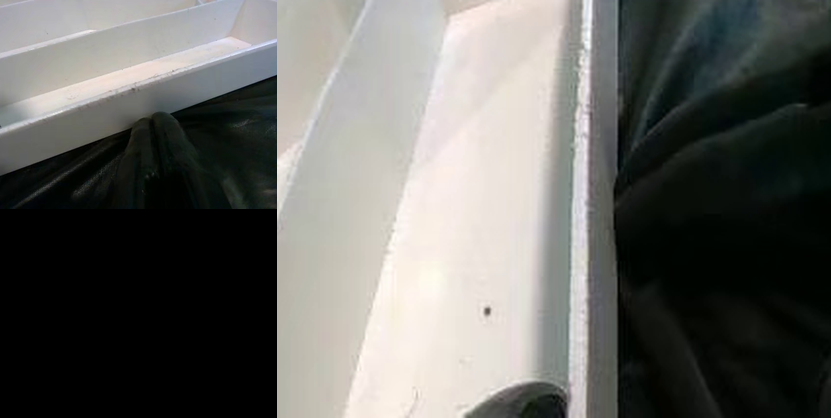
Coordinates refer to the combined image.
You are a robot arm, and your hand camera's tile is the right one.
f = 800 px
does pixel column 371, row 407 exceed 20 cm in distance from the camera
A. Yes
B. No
B
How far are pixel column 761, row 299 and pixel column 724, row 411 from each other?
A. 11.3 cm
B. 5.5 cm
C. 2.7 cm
C
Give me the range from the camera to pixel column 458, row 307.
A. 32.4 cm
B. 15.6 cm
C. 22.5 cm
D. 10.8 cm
B
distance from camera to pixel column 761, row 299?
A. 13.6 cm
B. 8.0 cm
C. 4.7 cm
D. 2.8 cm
A
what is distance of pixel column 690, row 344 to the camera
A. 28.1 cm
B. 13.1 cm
B
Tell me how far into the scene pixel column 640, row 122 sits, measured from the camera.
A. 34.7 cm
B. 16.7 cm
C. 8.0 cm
B
